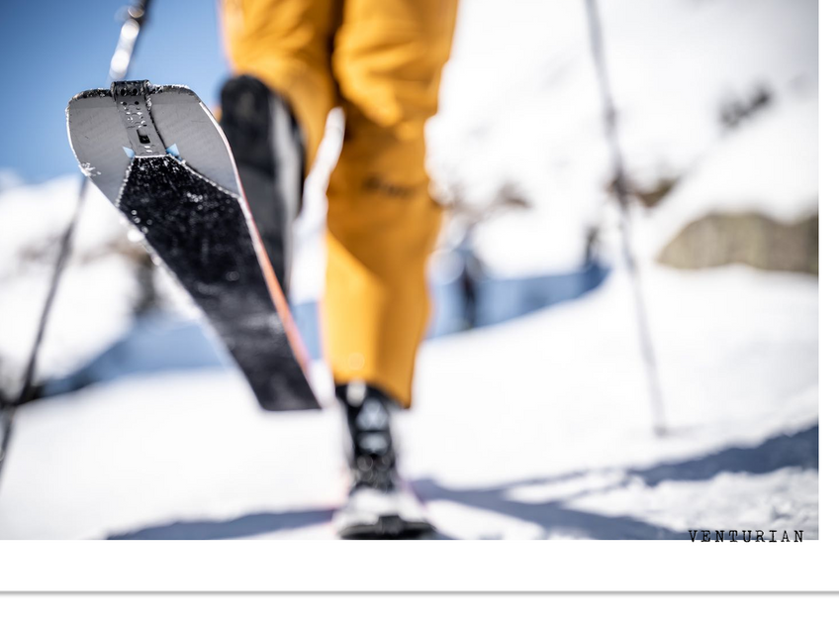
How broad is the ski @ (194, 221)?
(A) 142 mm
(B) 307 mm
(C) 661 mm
A

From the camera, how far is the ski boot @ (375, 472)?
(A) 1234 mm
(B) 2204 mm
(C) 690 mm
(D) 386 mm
A

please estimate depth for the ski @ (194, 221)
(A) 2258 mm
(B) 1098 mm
B

